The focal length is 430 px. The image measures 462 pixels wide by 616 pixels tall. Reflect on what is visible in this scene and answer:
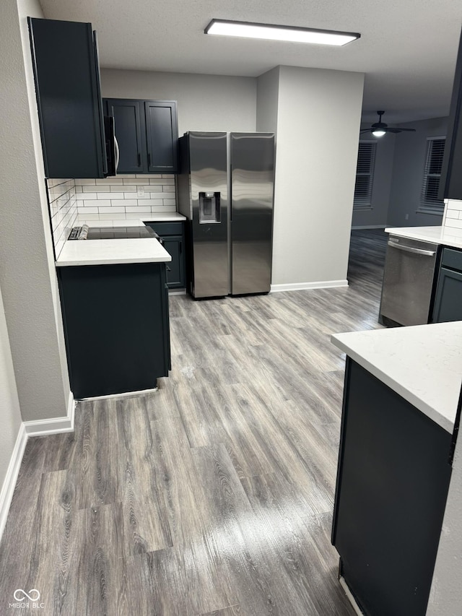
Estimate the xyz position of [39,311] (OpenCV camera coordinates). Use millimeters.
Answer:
(-952, 18, 2158)

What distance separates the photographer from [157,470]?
2.07 m

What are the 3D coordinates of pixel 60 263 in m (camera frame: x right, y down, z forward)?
(-0.92, -0.24, 2.36)

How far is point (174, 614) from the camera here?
138 centimetres

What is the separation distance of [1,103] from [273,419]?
2.05 m

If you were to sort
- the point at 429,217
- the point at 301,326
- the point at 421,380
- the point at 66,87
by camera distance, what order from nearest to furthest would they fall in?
the point at 421,380
the point at 66,87
the point at 301,326
the point at 429,217

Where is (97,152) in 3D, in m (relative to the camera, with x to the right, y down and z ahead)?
(-0.73, -0.85, 2.38)

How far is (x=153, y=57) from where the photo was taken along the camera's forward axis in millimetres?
4023

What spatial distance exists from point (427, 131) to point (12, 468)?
9.47m

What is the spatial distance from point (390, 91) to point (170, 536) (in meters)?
5.95

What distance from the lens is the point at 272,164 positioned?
4512 millimetres

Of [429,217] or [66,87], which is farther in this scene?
[429,217]

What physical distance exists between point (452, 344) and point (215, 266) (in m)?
3.44

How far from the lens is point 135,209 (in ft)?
16.2

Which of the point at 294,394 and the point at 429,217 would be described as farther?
the point at 429,217

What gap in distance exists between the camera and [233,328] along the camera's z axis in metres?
3.91

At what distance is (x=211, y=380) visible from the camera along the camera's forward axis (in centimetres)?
294

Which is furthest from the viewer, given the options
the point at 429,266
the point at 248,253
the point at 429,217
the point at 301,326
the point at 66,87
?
the point at 429,217

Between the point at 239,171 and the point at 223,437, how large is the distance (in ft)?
9.72

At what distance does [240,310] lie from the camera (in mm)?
4422

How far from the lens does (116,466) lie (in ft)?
6.82

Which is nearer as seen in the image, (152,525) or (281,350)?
(152,525)

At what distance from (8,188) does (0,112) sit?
0.31 meters
